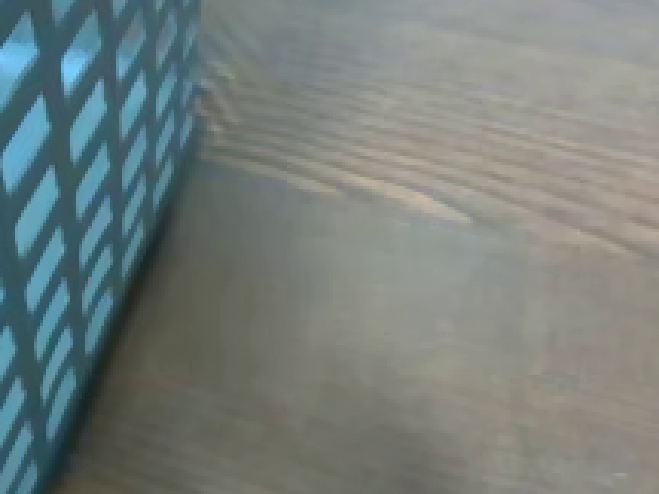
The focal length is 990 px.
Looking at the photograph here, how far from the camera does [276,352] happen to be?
392mm

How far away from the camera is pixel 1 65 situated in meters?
0.212

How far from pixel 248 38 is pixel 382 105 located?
0.086 meters

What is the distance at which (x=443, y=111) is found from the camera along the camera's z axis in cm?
50.0

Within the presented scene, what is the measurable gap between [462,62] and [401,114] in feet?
0.177

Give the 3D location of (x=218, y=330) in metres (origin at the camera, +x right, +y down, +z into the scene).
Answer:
(-0.045, 0.034, 0.398)

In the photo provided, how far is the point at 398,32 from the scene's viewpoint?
0.543m

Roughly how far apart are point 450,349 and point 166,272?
0.123 m

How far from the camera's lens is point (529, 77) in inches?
20.49

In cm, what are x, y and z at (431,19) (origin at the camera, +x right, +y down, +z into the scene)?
(5.4, -12.2, 55.3)

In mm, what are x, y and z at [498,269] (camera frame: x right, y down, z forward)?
(72, 11, 430)

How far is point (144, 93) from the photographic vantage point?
327 millimetres

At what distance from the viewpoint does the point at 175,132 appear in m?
0.386

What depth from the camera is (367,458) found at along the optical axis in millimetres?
362

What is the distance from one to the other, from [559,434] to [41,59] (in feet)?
0.783

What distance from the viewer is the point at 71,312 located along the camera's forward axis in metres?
0.304

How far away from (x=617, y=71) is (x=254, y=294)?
0.240 metres
